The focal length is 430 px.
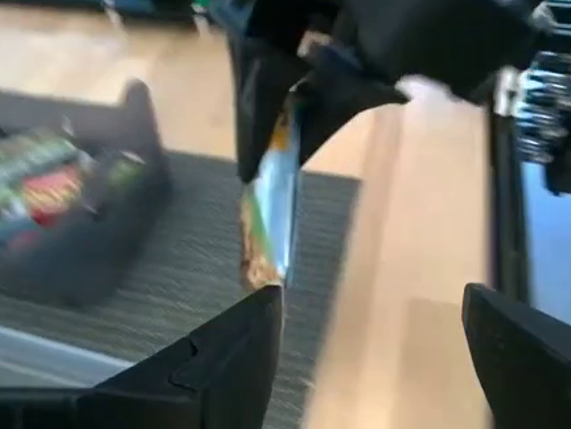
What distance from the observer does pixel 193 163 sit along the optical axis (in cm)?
36.3

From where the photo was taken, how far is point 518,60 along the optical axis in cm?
13.6

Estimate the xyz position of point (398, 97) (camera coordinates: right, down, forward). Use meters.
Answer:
(0.056, -0.058, 0.208)

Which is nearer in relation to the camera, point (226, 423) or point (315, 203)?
point (226, 423)

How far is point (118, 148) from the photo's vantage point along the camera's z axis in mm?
335

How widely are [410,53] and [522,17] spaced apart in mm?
34

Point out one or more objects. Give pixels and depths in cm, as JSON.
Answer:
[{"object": "bar", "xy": [270, 212], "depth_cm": 21.4}]

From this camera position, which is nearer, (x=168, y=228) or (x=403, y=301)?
(x=403, y=301)

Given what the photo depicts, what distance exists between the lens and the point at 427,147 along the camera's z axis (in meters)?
0.356

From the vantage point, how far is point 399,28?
5.27 inches

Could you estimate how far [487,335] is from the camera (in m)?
0.084

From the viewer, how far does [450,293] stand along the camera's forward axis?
0.889 ft

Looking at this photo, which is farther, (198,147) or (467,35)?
(198,147)

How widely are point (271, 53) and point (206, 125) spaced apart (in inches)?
9.07

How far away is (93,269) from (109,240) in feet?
0.071

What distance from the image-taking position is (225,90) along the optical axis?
0.425 m

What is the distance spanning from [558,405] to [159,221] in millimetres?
299

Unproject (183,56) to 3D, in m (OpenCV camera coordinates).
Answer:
(-0.108, -0.168, 0.469)
